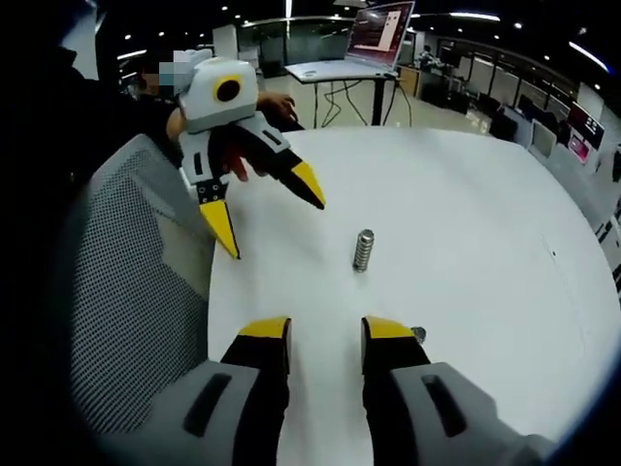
Does the camera see pixel (x=385, y=132) at a greater distance than the spring at (x=362, y=249)? Format: JSON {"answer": true}
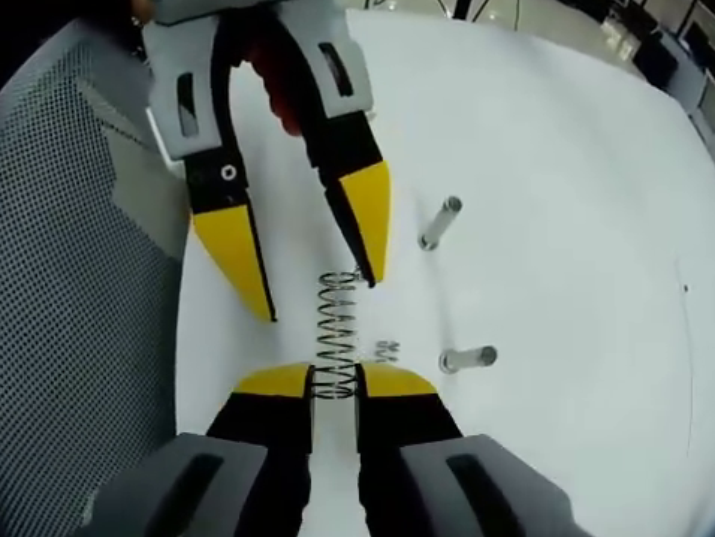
Does the camera see pixel (x=265, y=286) at a greater distance than pixel (x=325, y=465)? Format: JSON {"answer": false}
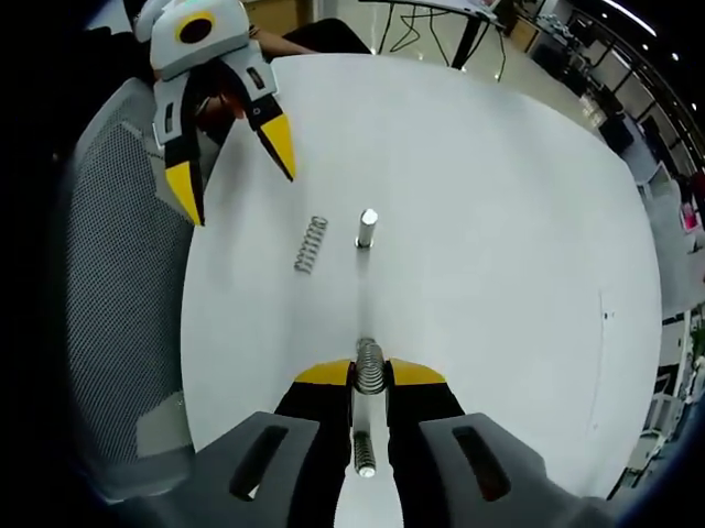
Does the camera see the spring at (x=370, y=367) at a greater distance than pixel (x=227, y=277)? Format: JSON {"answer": false}
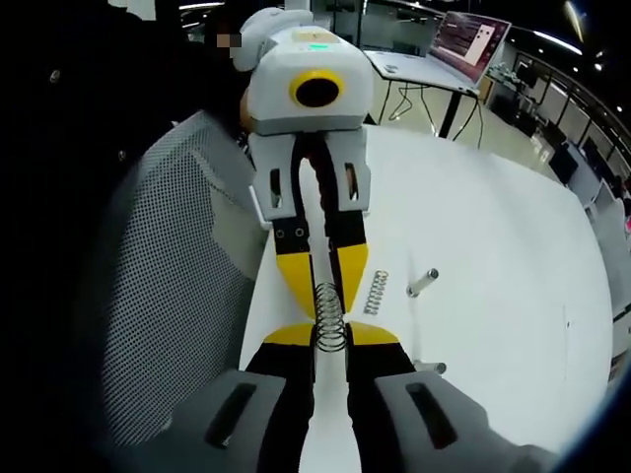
Does the camera see the pin at (x=422, y=283) at a greater distance than pixel (x=298, y=281)? Format: JSON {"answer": true}
